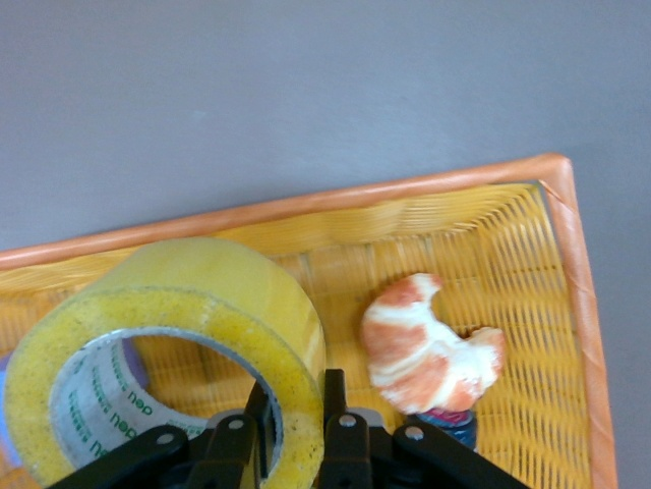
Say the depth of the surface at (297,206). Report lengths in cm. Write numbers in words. Twenty-one centimetres
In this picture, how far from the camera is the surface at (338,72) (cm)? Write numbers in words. Twenty-seven centimetres
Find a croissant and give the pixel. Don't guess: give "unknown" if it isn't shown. (432,342)
